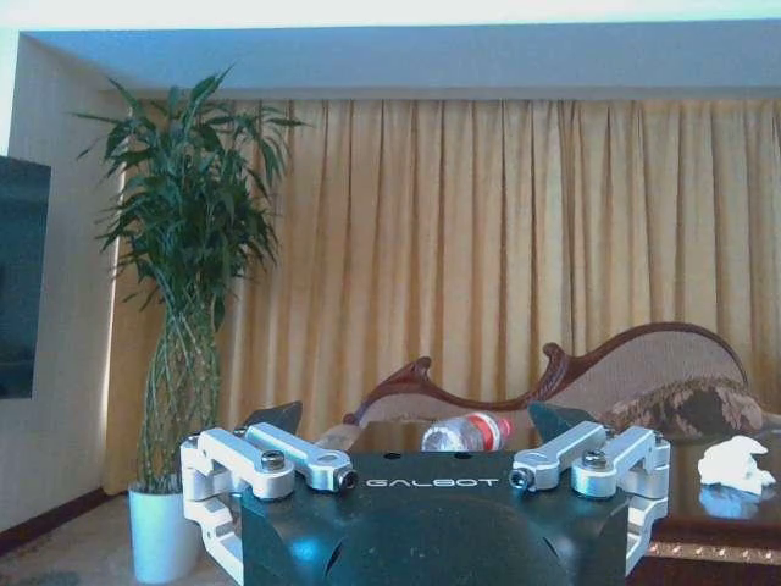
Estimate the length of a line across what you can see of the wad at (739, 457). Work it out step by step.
True size ≈ 6.4 cm
Edges: (733, 489), (744, 436)
Size in the image = √((744 − 733)² + (489 − 436)²) = 54 px
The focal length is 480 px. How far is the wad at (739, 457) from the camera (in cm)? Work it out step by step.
Distance = focal length × true size / size in the image = 480 × 6.4 / 54 = 56.9 cm
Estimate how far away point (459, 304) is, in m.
2.62
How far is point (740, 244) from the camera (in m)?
2.57
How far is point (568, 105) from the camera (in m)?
2.70
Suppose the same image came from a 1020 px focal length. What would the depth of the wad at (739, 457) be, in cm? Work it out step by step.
Distance = focal length × true size / size in the image = 1020 × 6.4 / 54 = 120.9 cm
